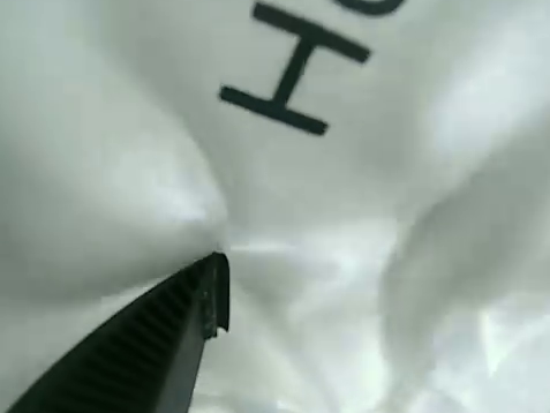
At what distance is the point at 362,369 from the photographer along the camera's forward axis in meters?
0.17

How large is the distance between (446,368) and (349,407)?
39mm

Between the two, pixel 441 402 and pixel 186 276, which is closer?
pixel 186 276

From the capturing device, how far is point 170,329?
0.349 feet

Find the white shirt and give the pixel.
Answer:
(112, 136)

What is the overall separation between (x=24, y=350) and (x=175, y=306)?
85 mm

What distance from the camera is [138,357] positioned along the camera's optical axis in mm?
97

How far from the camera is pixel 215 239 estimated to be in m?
0.14

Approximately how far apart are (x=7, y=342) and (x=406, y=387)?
0.13 meters

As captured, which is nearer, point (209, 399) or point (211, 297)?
point (211, 297)

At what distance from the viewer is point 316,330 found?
0.520 ft

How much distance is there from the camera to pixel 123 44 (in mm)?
110

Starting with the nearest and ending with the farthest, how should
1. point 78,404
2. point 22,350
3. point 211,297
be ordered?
point 78,404, point 211,297, point 22,350

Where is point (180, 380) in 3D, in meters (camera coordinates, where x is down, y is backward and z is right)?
(0.034, -0.103, -0.019)

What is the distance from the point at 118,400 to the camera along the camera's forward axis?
8.6cm

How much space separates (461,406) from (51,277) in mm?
141

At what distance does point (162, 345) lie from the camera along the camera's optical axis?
0.10 meters

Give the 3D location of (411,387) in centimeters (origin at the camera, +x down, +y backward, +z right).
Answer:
(6.0, -17.5, 4.5)
